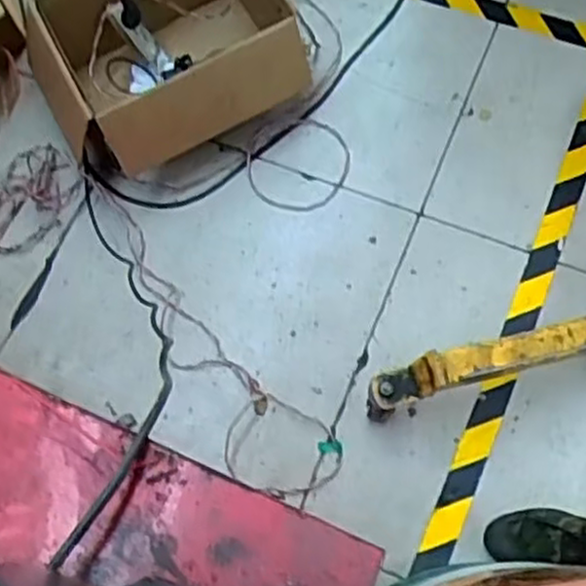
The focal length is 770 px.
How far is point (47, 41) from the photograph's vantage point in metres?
1.385

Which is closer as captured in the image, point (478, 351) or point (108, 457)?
point (108, 457)

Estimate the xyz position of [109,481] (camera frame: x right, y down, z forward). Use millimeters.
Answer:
(-116, 119, 486)

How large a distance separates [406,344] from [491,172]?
14.59 inches

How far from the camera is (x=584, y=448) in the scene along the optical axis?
1.248 metres

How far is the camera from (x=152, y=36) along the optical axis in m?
1.443

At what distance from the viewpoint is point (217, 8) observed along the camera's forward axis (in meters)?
1.450

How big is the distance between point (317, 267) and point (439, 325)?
238mm

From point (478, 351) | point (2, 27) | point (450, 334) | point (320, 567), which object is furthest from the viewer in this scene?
point (2, 27)

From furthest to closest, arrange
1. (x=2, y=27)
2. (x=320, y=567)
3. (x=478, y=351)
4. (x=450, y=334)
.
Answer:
(x=2, y=27)
(x=450, y=334)
(x=478, y=351)
(x=320, y=567)

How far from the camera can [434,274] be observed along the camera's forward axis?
1.363 metres

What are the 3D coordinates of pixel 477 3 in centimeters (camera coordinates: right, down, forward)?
(35.5, -55.7, 148.7)

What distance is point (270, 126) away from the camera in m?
1.450

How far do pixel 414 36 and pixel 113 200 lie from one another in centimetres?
65.6

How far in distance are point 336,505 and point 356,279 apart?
394mm

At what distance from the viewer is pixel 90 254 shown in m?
1.389

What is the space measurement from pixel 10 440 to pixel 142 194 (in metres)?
0.969

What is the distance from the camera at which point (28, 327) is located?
4.455 feet

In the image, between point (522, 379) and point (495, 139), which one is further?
point (495, 139)

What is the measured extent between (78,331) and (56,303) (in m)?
0.069

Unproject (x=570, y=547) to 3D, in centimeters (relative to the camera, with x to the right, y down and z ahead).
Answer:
(40.0, 36.7, 111.8)

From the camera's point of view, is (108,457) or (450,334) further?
(450,334)

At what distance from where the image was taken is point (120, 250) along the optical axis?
137.6cm
